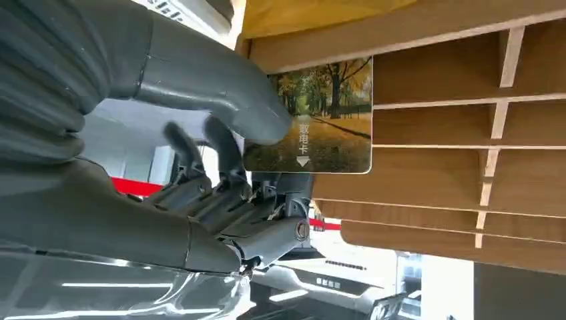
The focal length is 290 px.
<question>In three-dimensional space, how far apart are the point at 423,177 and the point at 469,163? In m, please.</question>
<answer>0.027 meters</answer>
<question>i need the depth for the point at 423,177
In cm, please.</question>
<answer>18.2 centimeters</answer>
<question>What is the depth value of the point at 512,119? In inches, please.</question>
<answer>5.1 inches</answer>
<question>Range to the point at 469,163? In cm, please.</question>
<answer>17.4 centimeters</answer>
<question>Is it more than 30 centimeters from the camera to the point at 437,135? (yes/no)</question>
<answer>no</answer>
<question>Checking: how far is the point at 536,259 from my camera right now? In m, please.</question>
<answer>0.184 meters</answer>
